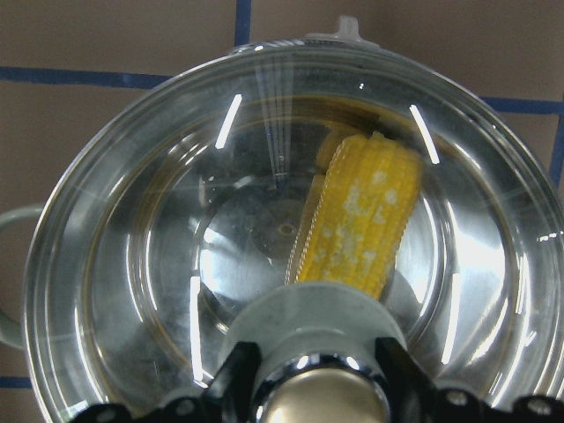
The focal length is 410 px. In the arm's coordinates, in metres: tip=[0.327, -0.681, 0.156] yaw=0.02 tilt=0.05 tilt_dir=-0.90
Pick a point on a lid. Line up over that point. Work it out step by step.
Lid: pixel (169, 225)
Where the gripper would land: (298, 281)
Gap right in the image ≈ -0.080 m
Gap up in the image ≈ 0.040 m
Image right, in the arm's axes = (cos(yaw), sin(yaw)) = (cos(0.02), sin(0.02)) = (1.000, 0.020)
Image up, in the arm's axes = (-sin(yaw), cos(yaw)) = (-0.020, 1.000)
Move = gap right * image right + gap up * image up = -0.080 * (1.000, 0.020) + 0.040 * (-0.020, 1.000) = (-0.081, 0.038) m
Goal = tip + move = (0.327, -0.681) + (-0.081, 0.038) = (0.246, -0.643) m
Length of the move = sqrt((-0.081)^2 + 0.038^2) = 0.089 m
Lined up already (within 0.02 m)? 0.089 >= 0.02, so no
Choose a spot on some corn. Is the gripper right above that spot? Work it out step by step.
Corn: pixel (371, 182)
Where the gripper would land: (298, 281)
Gap right in the image ≈ 0.035 m
Gap up in the image ≈ 0.066 m
Image right, in the arm's axes = (cos(yaw), sin(yaw)) = (cos(0.02), sin(0.02)) = (1.000, 0.020)
Image up, in the arm's axes = (-sin(yaw), cos(yaw)) = (-0.020, 1.000)
Move = gap right * image right + gap up * image up = 0.035 * (1.000, 0.020) + 0.066 * (-0.020, 1.000) = (0.034, 0.067) m
Goal = tip + move = (0.327, -0.681) + (0.034, 0.067) = (0.361, -0.614) m
Length of the move = sqrt(0.034^2 + 0.067^2) = 0.075 m
Lined up (within 0.02 m)? 0.075 >= 0.02, so no
